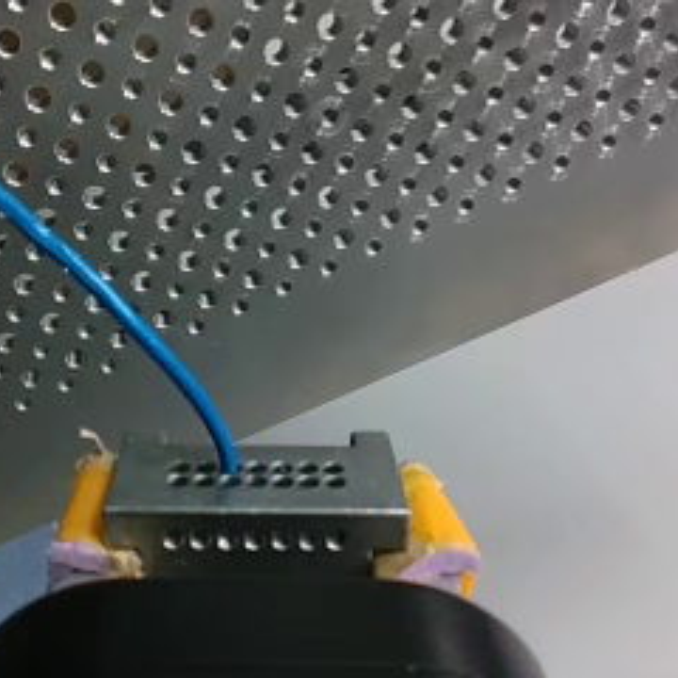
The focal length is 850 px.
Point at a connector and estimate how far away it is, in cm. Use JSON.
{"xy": [252, 490], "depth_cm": 11.6}
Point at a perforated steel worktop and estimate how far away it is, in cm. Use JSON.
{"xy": [436, 139], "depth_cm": 32.5}
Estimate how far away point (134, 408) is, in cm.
37.3
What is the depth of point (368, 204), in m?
0.34
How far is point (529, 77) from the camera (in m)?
0.32
